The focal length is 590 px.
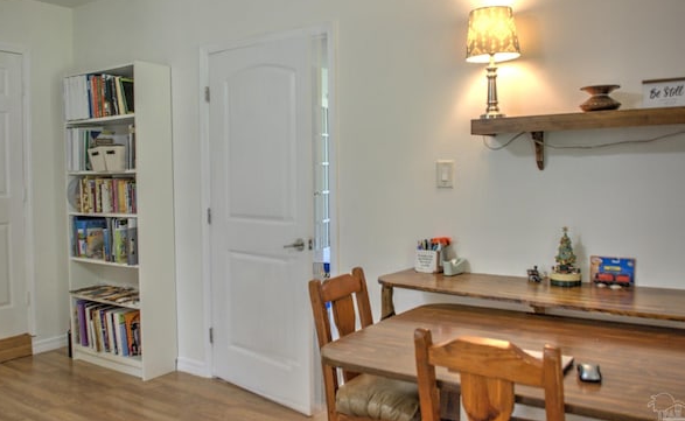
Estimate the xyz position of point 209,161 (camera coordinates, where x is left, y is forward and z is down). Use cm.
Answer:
(83, 364, -30)

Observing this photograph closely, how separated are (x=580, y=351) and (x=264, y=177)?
2022 millimetres

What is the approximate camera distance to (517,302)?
7.07 ft

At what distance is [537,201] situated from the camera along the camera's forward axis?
8.16 feet

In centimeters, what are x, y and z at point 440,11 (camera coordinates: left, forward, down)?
(-45, 269, -92)

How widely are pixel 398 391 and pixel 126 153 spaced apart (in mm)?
2662

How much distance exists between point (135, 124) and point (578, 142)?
256 cm

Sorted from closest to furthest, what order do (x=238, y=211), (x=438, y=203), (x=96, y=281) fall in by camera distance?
(x=438, y=203), (x=238, y=211), (x=96, y=281)

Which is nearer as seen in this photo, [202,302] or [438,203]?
[438,203]

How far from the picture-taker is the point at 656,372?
5.29ft

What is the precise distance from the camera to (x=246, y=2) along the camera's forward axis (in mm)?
3389

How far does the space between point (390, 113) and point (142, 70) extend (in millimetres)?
1689

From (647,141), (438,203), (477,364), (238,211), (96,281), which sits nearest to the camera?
(477,364)

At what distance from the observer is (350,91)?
9.83 feet

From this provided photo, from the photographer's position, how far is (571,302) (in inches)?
80.7

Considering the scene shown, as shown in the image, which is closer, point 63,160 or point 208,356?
point 208,356

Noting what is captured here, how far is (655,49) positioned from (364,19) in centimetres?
133

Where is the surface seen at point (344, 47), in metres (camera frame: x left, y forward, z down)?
(-0.01, 3.00, -0.84)

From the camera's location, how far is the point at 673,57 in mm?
2169

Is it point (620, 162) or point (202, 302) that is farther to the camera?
point (202, 302)

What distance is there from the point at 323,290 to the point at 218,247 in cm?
158

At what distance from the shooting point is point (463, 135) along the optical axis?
105 inches

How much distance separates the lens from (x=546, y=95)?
243 centimetres
